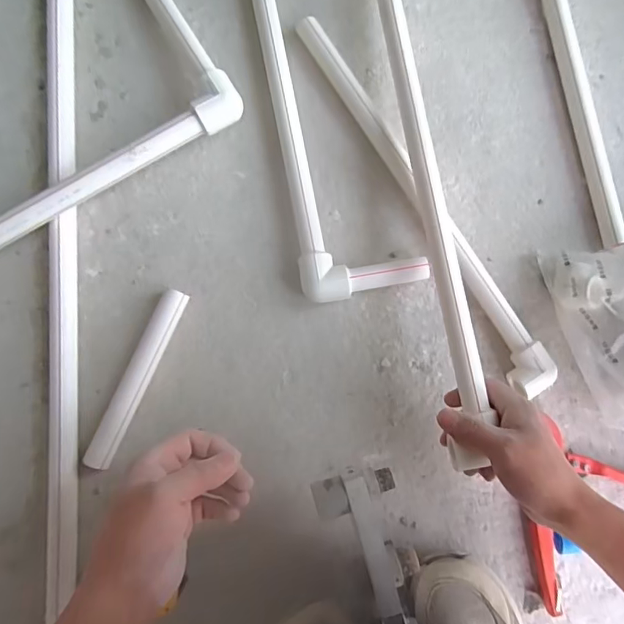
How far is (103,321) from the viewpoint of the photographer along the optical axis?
55.4 centimetres

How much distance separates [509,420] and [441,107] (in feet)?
1.240

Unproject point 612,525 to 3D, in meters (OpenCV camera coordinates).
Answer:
(0.233, 0.166, 0.349)

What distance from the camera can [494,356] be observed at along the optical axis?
533 millimetres

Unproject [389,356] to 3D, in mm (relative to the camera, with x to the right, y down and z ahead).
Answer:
(88, 51, 535)

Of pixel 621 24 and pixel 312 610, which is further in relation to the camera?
pixel 621 24

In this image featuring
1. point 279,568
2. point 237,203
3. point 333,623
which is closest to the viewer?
point 333,623

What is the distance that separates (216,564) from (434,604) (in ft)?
0.736

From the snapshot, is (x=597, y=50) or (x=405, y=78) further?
(x=597, y=50)

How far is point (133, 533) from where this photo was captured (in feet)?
1.118

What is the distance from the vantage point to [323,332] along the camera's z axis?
1.774 feet

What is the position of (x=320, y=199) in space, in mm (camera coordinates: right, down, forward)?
(12, -123, 560)

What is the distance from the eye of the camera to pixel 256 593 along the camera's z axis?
0.500 m

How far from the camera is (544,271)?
540 millimetres

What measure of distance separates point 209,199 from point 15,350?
0.261 meters

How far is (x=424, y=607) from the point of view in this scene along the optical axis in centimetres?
45.9

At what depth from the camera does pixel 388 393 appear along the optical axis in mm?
530

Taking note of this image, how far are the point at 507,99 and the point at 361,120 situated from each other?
0.589ft

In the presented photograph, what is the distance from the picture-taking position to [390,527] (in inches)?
20.02

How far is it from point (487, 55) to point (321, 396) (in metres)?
0.448

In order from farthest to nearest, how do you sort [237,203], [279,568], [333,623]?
[237,203] → [279,568] → [333,623]

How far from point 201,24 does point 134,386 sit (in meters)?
0.416
